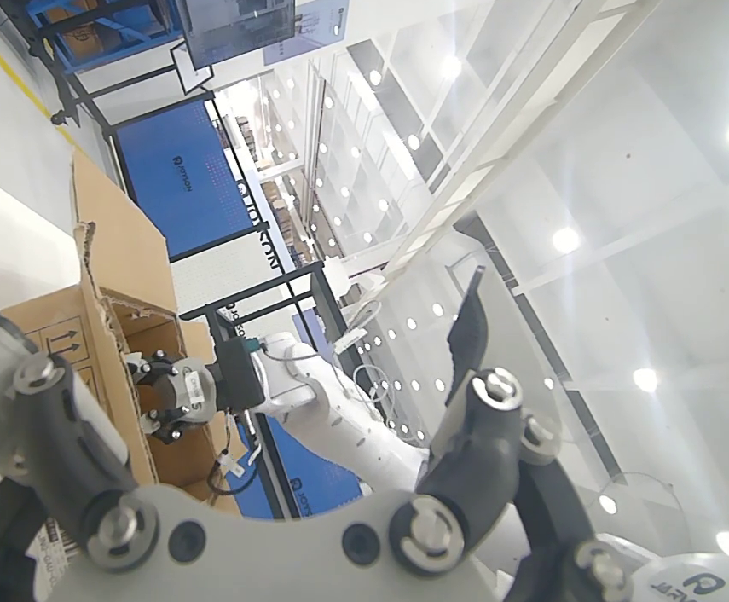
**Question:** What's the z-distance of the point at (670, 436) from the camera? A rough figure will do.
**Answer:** 5.0m

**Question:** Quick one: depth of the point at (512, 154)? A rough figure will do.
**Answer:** 5.5m

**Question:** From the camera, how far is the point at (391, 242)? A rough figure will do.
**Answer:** 6.3m

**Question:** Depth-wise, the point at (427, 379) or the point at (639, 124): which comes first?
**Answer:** The point at (639, 124)

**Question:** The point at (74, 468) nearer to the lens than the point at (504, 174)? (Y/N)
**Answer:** Y

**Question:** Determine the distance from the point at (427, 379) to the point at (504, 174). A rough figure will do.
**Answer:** 3.2m

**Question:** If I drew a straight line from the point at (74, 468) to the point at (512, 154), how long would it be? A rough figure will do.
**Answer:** 6.1m

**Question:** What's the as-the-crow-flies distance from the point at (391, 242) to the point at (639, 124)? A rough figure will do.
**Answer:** 3.1m

